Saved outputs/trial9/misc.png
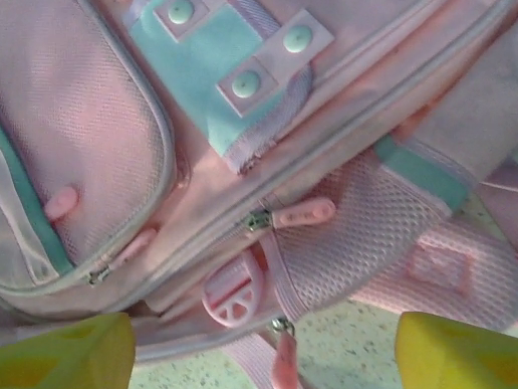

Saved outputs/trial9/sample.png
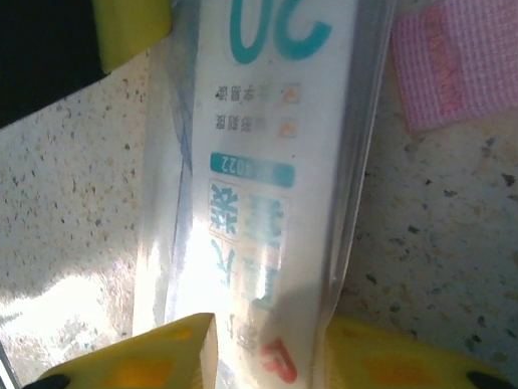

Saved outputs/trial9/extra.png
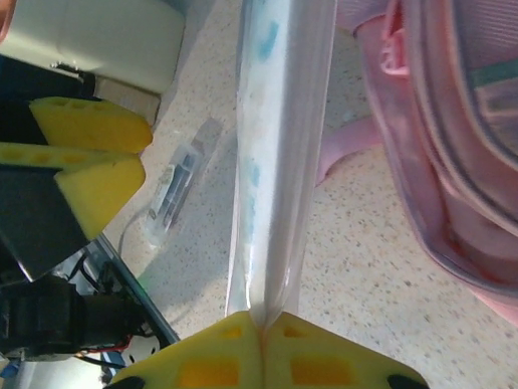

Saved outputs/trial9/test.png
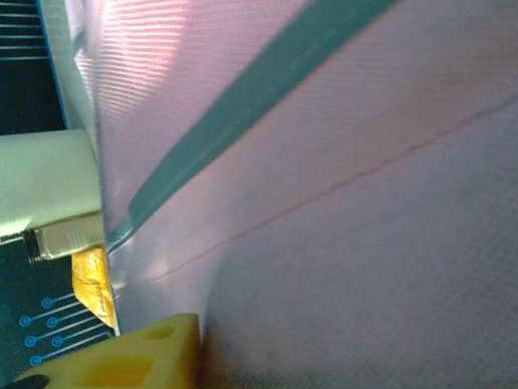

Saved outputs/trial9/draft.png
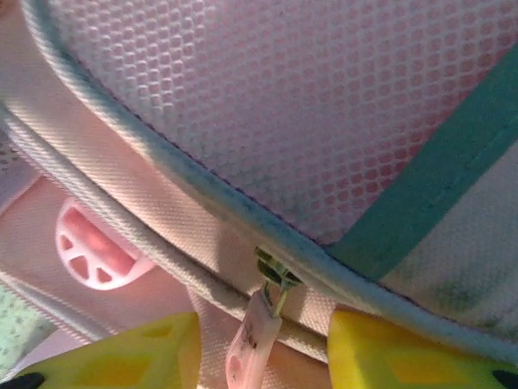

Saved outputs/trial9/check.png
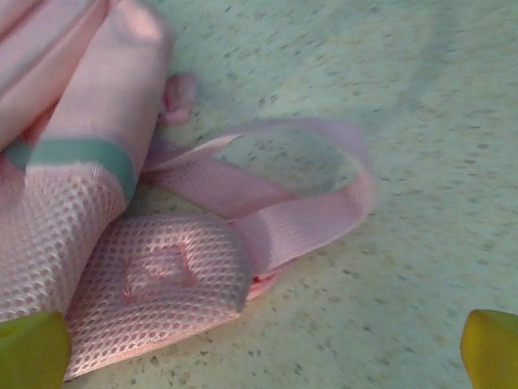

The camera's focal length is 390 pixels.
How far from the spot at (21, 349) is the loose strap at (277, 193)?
5.0 inches
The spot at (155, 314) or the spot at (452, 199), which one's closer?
the spot at (155, 314)
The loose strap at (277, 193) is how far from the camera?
7.4 inches
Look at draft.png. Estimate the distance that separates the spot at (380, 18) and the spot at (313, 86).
0.6 inches
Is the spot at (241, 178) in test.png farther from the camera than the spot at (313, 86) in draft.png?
yes
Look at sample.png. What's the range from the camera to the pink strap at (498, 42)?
3.0 inches
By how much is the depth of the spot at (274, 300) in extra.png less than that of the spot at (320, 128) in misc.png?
3.8 inches
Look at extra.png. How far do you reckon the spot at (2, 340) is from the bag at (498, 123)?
18.1 inches
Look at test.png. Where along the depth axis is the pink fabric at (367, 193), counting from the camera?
2.6 inches
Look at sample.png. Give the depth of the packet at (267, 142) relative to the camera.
3.5 inches
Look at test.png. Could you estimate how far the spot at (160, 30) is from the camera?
4.7 inches
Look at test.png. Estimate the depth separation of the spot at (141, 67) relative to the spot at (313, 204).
2.1 inches
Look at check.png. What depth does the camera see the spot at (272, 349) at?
6.2 inches
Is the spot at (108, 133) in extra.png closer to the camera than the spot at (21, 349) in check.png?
no
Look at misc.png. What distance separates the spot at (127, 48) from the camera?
8.7 inches
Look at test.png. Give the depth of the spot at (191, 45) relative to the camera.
4.2 inches
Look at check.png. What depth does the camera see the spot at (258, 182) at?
7.5 inches
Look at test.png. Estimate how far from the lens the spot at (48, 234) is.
19.9 inches
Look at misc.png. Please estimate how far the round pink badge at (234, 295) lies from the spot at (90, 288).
3.6 inches
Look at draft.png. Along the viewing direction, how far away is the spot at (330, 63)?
2.7 inches
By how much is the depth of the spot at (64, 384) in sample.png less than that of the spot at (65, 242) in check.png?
2.8 inches
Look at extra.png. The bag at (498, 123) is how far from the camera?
6.5 inches
